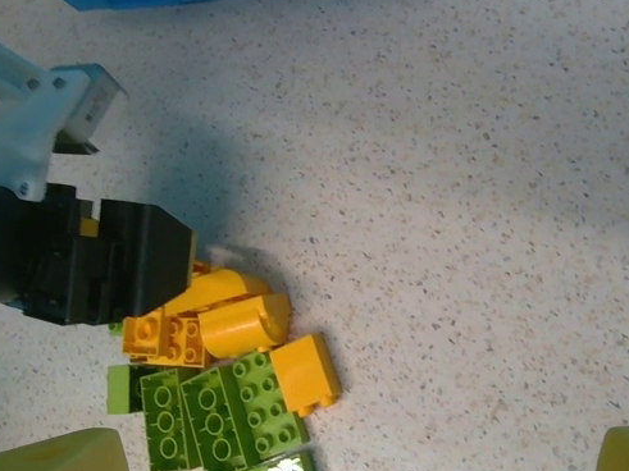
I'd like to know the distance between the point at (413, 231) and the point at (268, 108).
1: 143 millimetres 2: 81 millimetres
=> 1
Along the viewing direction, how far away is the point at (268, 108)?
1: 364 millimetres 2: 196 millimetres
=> 1
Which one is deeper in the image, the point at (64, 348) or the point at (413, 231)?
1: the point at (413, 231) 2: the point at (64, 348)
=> 2
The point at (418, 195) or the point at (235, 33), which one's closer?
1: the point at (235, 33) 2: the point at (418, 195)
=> 2
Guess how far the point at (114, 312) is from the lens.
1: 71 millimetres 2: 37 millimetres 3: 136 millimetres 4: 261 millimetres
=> 4
